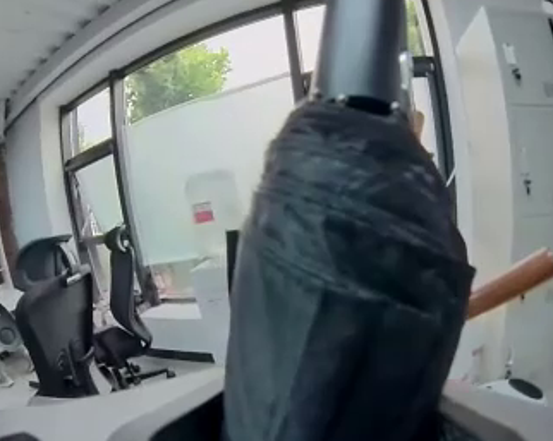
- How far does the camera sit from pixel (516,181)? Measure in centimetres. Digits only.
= 75.6
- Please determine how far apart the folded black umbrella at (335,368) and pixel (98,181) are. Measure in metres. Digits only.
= 3.131
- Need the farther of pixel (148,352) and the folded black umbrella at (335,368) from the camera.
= pixel (148,352)
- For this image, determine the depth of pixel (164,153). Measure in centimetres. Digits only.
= 216.5
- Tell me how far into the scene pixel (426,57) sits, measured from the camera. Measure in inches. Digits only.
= 54.6
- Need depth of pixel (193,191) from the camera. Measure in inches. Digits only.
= 54.5
